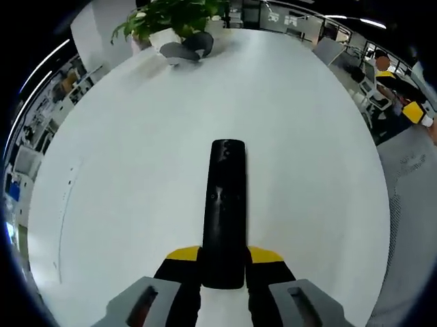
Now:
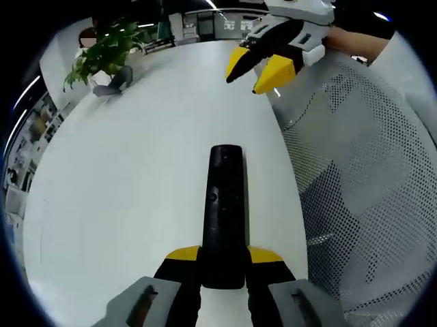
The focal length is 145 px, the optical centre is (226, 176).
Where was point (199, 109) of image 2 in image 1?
[336, 131]
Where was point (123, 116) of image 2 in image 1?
[229, 95]
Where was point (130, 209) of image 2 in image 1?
[300, 248]
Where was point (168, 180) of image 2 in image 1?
[337, 216]
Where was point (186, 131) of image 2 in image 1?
[337, 159]
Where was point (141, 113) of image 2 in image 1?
[262, 102]
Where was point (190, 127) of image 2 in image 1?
[338, 154]
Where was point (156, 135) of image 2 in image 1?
[307, 149]
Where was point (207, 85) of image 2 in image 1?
[324, 97]
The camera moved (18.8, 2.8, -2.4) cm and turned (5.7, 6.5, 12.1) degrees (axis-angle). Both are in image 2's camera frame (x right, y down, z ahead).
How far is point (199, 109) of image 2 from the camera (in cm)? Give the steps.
Same point in image 1: (336, 131)
Lens distortion: too large to triangulate
Depth by eye ≈ 23.0 cm
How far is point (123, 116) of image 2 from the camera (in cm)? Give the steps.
Same point in image 1: (229, 95)
Lens distortion: too large to triangulate
Depth by eye ≈ 24.7 cm
